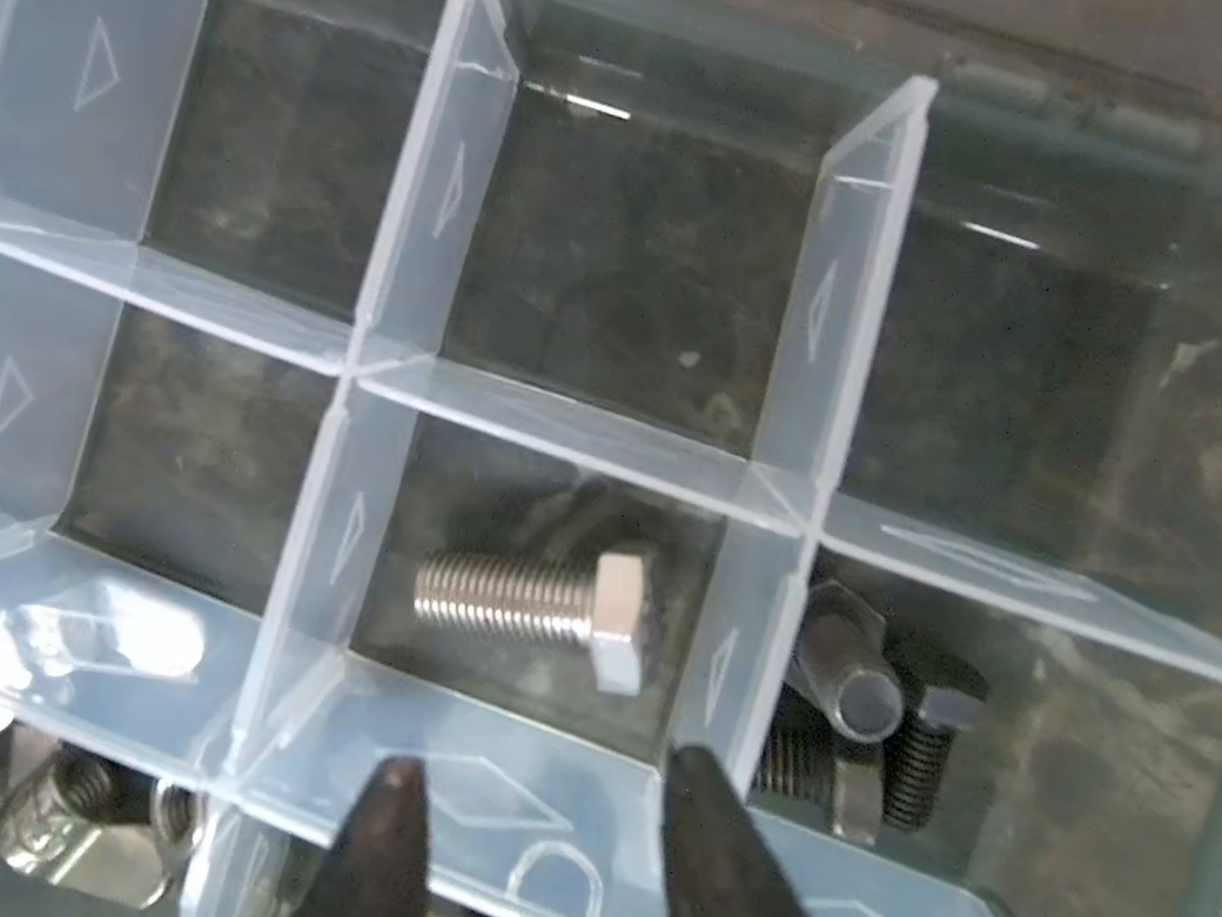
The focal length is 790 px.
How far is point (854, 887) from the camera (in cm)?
15.1
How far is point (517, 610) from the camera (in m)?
0.16
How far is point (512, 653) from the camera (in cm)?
17.3
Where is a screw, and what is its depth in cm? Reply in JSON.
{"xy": [511, 597], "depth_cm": 15.8}
